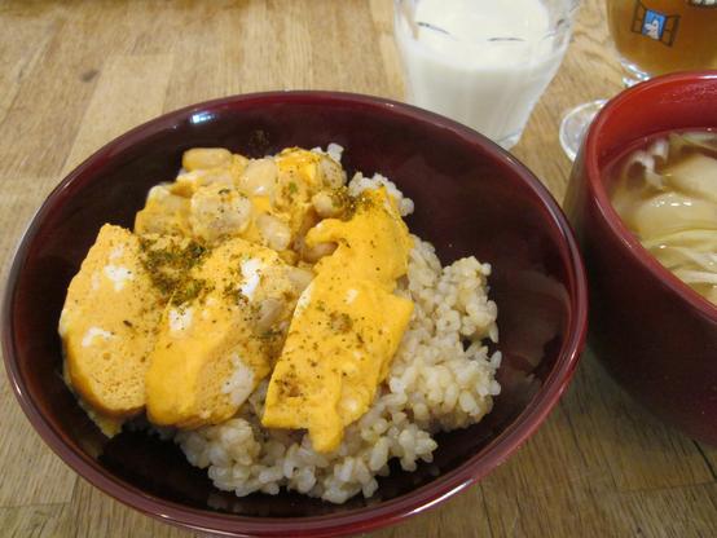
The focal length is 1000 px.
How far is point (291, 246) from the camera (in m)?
0.286
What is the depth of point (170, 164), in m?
0.304
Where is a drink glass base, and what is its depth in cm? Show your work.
Pixel: (577, 126)
Endpoints: (563, 150), (597, 100)
Size in pixels = √((597 − 563)² + (150 − 100)²) = 60 px
True size ≈ 2.3 cm
Depth = focal length × true size ÷ size in pixels = 1000 × 2.3 ÷ 60 = 38.3 cm
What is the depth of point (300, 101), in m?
0.309
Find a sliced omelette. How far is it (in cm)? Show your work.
Pixel: (344, 323)
Endpoints: (311, 440), (386, 194)
Size in pixels = √((386 − 311)² + (440 − 194)²) = 257 px
True size ≈ 6.5 cm
Depth = focal length × true size ÷ size in pixels = 1000 × 6.5 ÷ 257 = 25.3 cm
